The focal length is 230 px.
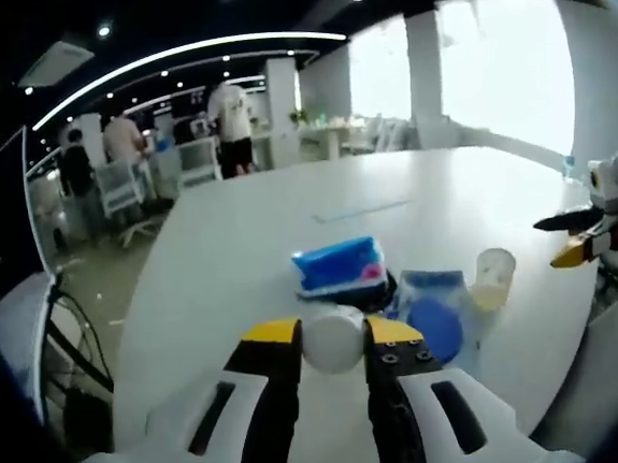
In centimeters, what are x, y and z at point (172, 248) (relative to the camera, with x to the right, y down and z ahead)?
(-34.3, 4.6, 49.8)

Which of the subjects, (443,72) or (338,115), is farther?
(338,115)

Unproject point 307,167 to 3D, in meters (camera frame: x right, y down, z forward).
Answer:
(-0.008, -0.304, 1.049)

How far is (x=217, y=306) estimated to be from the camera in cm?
33.0

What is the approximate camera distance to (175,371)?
0.222 meters

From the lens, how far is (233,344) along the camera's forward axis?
0.268 m

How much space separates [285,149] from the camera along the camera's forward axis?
3.003m

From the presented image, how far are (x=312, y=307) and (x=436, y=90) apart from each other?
3091 millimetres

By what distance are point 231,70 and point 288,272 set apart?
6275 mm

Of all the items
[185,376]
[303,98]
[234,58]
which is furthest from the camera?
[303,98]

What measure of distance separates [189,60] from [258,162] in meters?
3.209

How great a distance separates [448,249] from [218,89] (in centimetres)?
268.2

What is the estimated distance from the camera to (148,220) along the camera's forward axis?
7.640 ft

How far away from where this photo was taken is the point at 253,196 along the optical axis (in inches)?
30.00

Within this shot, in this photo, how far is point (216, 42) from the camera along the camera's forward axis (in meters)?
2.585

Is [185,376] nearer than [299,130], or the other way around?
[185,376]

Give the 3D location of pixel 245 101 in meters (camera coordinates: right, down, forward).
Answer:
(-0.755, -1.464, 2.234)

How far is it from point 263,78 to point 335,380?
635.2cm

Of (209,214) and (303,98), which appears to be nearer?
(209,214)

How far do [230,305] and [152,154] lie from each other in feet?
11.112

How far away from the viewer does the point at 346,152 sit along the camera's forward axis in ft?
9.218

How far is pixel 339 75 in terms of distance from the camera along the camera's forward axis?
164.24 inches

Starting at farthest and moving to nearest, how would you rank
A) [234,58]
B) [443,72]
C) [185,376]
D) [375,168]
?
1. [234,58]
2. [443,72]
3. [375,168]
4. [185,376]
